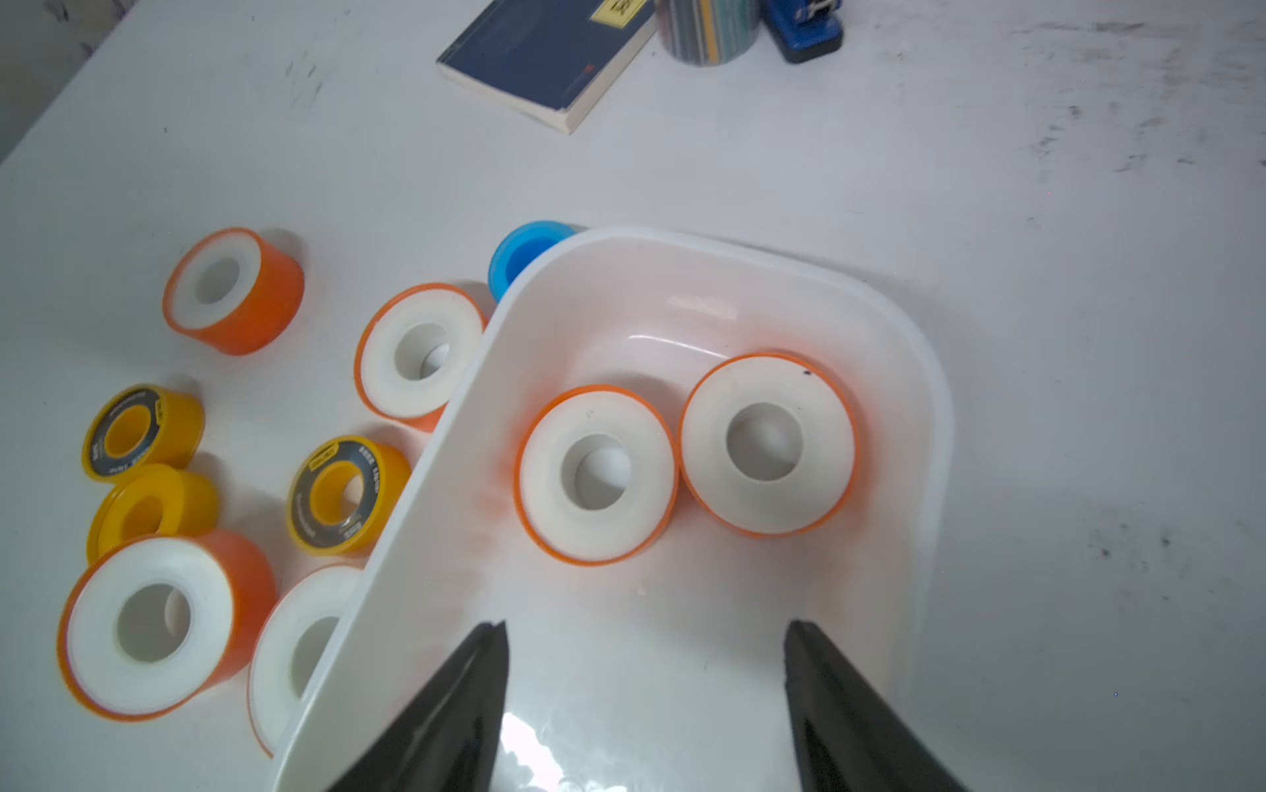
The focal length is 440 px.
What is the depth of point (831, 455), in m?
0.17
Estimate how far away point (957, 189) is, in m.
0.23
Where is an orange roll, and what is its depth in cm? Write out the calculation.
Position in the image: (541, 480)
Edge pixels: (518, 462), (677, 490)
Size in the image = √((677 - 518)² + (490 - 462)²) = 161 px
True size ≈ 7.0 cm
Depth = focal length × true size / size in the image = 440 × 7.0 / 161 = 19.1 cm
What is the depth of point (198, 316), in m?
0.26
